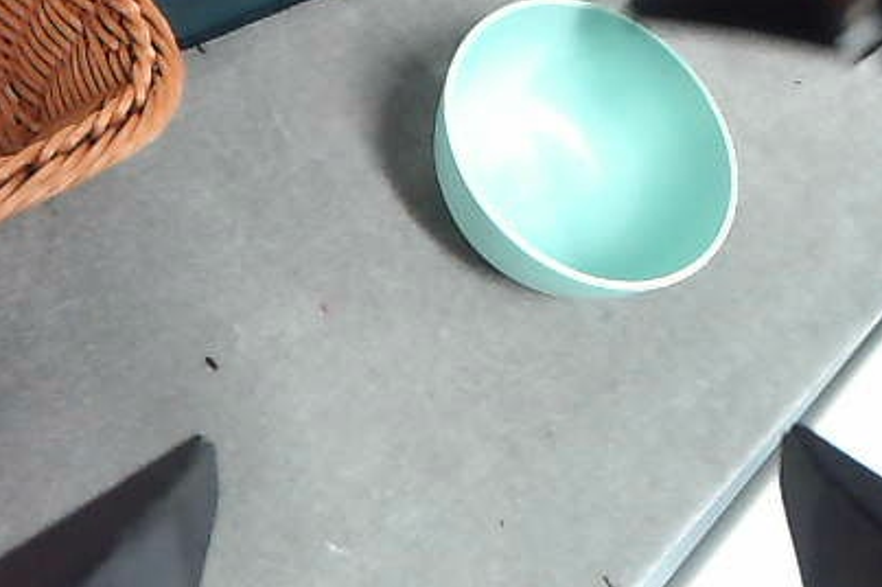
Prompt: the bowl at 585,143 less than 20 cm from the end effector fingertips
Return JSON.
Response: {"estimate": false}

